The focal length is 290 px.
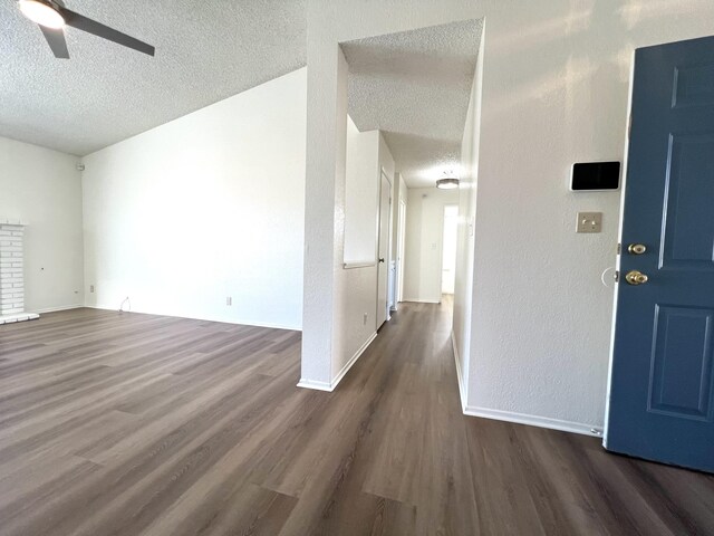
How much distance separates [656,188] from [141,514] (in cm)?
262

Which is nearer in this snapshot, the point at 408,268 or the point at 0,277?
the point at 0,277

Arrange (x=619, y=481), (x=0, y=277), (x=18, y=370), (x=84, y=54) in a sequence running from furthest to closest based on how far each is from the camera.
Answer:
1. (x=0, y=277)
2. (x=84, y=54)
3. (x=18, y=370)
4. (x=619, y=481)

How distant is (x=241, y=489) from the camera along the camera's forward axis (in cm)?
124

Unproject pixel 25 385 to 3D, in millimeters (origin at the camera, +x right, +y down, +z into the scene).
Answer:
(-2433, 863, 2154)

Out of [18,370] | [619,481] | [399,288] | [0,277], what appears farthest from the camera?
[399,288]

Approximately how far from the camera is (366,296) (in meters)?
3.15

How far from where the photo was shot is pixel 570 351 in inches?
66.2

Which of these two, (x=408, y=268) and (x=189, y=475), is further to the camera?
(x=408, y=268)

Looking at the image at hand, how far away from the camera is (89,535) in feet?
3.34

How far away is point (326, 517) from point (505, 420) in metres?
1.23

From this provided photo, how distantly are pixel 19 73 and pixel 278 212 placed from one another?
289cm

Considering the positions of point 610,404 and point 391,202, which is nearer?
point 610,404

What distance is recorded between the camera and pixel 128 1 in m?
2.42

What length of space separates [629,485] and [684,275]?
983mm

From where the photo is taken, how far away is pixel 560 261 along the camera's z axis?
5.51 feet

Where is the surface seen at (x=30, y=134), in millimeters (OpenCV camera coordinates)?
(-4624, -1889, 4164)

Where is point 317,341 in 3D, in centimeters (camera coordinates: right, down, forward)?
(-30, 55, 220)

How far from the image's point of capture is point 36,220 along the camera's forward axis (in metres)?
4.51

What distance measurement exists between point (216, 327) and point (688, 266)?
171 inches

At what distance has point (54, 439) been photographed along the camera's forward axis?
5.11ft

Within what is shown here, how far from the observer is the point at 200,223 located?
4324mm

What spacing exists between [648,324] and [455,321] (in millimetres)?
1838
